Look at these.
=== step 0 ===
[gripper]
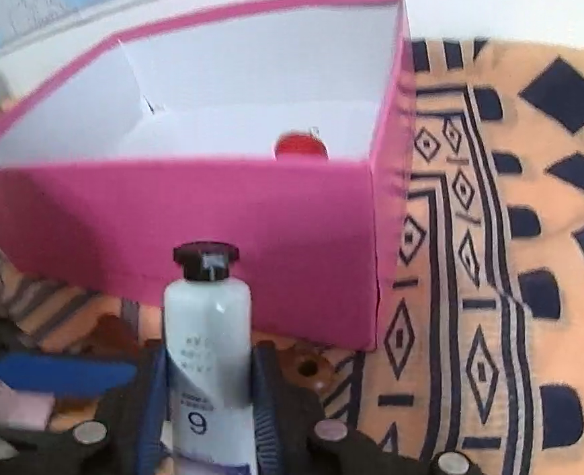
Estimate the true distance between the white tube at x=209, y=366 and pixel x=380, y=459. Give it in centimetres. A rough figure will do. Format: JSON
{"estimate_cm": 5}

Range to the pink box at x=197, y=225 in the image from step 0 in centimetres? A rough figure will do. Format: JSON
{"estimate_cm": 16}

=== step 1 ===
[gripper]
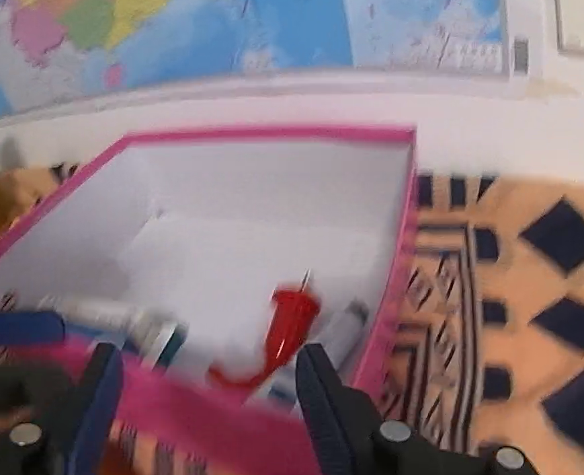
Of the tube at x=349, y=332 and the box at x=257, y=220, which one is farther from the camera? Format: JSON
{"estimate": "box"}

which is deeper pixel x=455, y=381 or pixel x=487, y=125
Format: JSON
{"estimate": "pixel x=487, y=125"}

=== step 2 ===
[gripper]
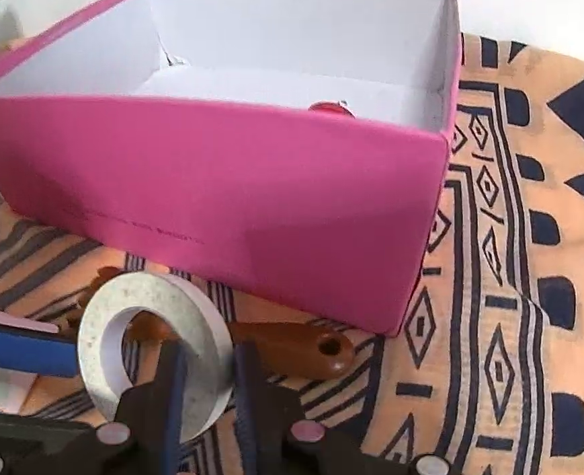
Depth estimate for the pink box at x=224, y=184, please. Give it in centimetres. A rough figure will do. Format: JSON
{"estimate_cm": 15}

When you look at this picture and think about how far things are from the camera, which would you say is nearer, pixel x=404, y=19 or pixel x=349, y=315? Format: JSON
{"estimate": "pixel x=349, y=315"}

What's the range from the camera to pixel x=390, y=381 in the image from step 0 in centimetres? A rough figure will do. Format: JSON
{"estimate_cm": 17}

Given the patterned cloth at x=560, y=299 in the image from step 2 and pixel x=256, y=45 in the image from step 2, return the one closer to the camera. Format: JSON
{"estimate": "patterned cloth at x=560, y=299 in the image from step 2"}

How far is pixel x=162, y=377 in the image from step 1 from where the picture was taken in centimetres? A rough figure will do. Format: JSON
{"estimate_cm": 16}

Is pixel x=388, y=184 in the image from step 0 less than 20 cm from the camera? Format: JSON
{"estimate": true}

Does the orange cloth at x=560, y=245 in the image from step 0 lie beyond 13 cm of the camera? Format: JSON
{"estimate": true}

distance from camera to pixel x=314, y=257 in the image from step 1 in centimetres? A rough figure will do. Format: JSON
{"estimate_cm": 36}

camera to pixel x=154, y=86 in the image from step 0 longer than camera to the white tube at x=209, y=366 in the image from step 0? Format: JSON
{"estimate": true}

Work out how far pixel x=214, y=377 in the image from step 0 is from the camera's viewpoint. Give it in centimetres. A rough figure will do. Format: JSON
{"estimate_cm": 10}

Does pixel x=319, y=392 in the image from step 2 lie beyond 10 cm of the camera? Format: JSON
{"estimate": true}

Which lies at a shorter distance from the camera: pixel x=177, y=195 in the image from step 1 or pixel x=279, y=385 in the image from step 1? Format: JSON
{"estimate": "pixel x=279, y=385 in the image from step 1"}

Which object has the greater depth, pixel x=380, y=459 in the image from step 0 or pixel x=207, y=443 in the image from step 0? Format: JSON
{"estimate": "pixel x=207, y=443 in the image from step 0"}

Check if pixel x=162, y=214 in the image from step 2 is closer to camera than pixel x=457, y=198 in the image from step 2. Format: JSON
{"estimate": true}

